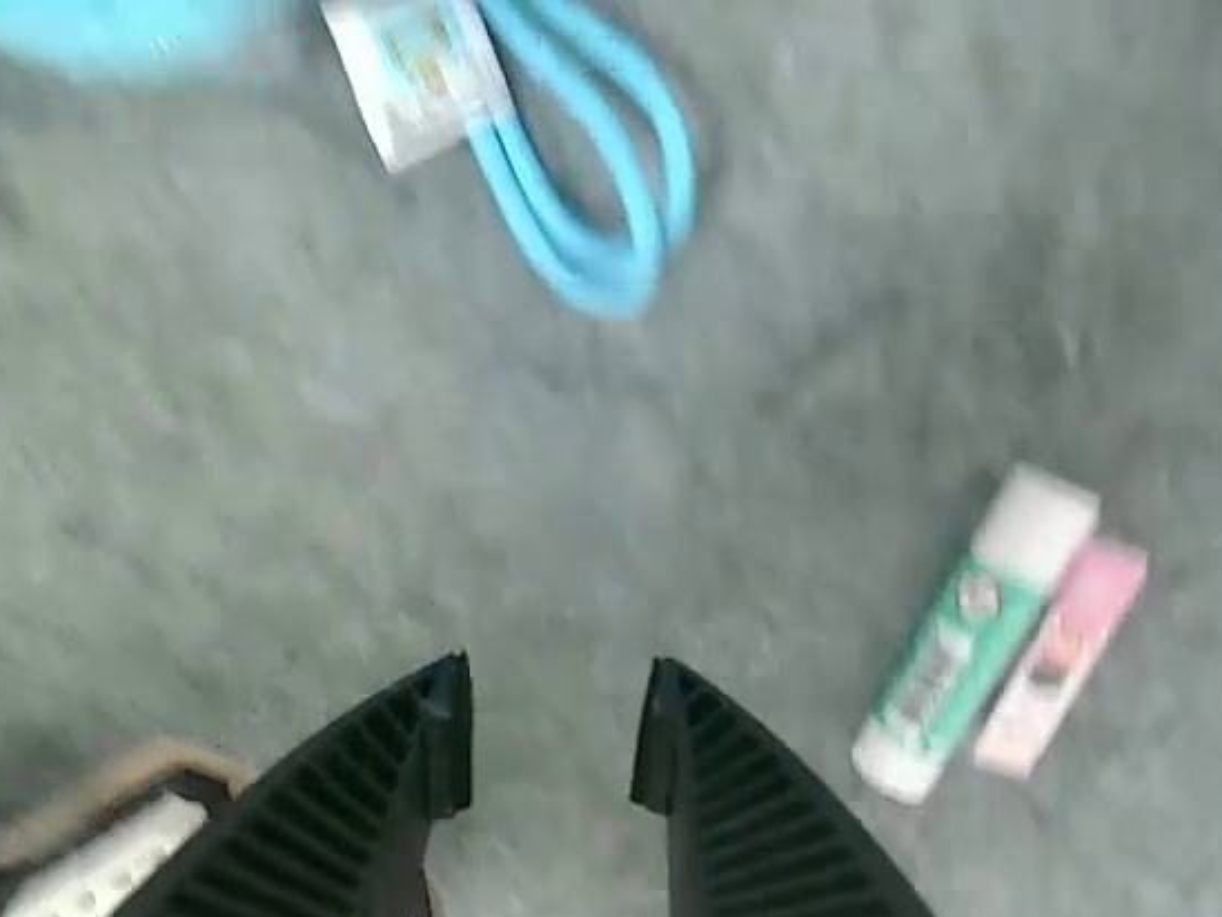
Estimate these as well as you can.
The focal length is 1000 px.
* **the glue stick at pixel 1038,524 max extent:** 8.3 cm
